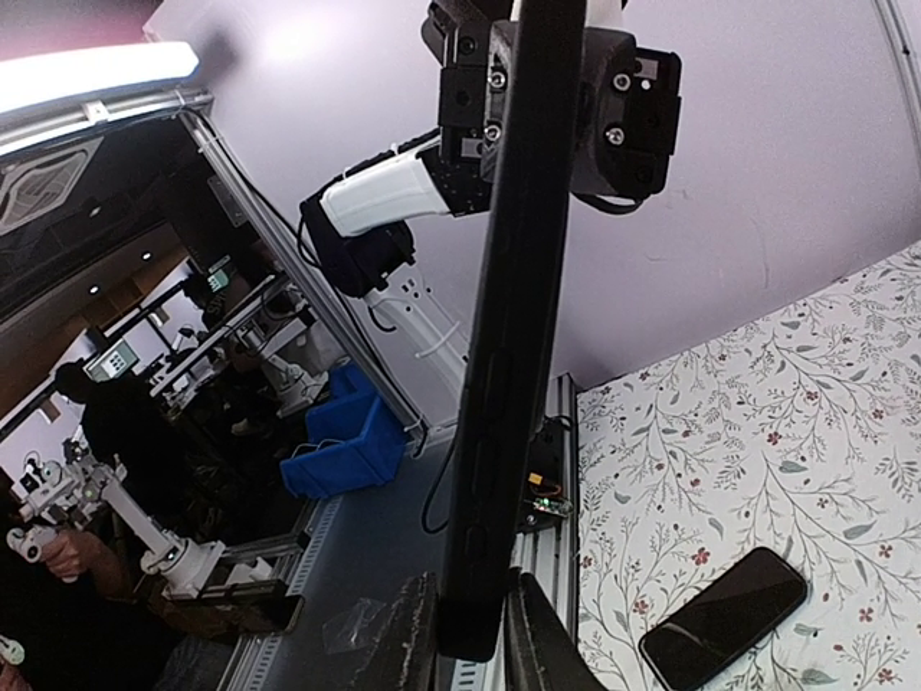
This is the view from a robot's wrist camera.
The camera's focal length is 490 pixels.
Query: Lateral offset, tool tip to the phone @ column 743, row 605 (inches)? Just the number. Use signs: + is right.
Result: +9.5
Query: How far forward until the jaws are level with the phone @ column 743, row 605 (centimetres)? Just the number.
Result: 14.4
